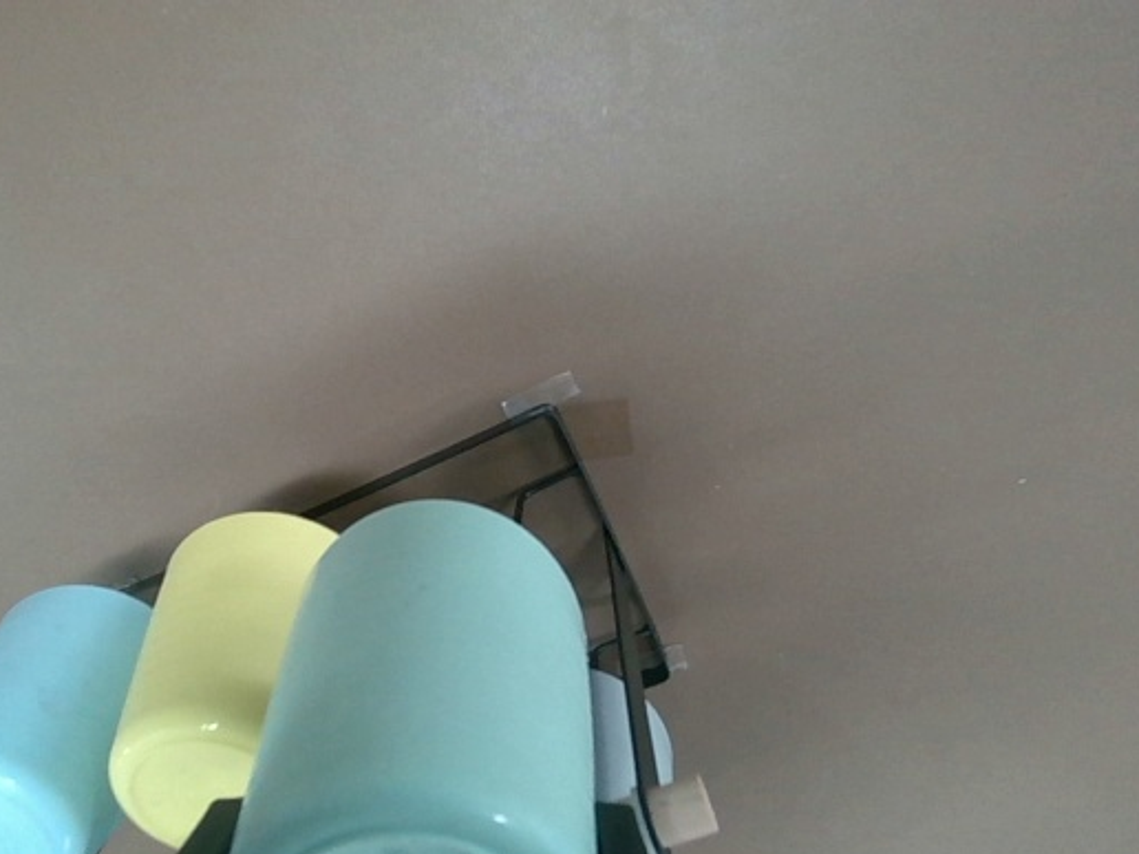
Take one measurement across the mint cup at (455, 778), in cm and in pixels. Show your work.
Real size ≈ 5.6 cm
Opposite edges: (252, 778), (594, 778)
Size in pixels = 594 - 252 = 342 px
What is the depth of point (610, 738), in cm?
26.8
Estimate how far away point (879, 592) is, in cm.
36.4
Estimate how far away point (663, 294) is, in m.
0.323
